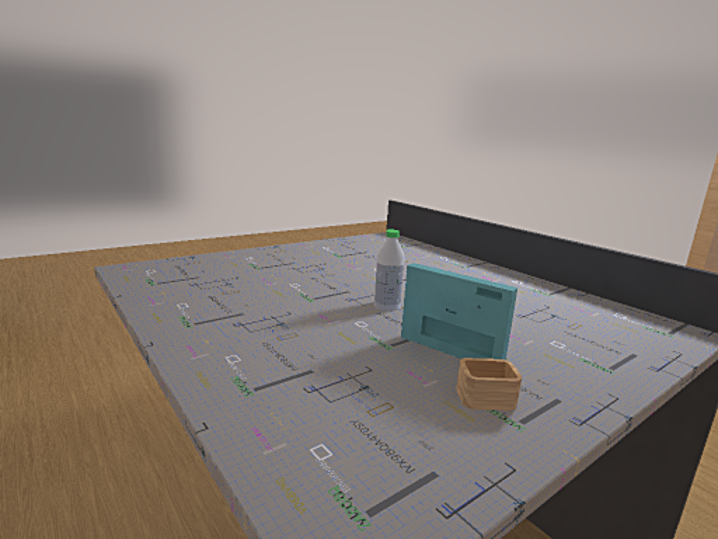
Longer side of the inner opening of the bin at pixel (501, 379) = 0.075 meters
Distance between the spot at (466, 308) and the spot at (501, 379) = 0.173 meters
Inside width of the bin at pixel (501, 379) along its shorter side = 0.055 meters
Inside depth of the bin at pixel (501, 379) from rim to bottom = 0.046 meters
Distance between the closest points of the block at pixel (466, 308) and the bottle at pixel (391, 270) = 0.125 meters
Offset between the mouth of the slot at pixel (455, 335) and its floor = 0.017 meters
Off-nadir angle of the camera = 73 degrees
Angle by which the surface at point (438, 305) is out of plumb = 0 degrees
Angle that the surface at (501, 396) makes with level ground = 90 degrees
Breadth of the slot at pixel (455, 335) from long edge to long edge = 0.043 meters
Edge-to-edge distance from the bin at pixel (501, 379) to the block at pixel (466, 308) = 0.053 meters
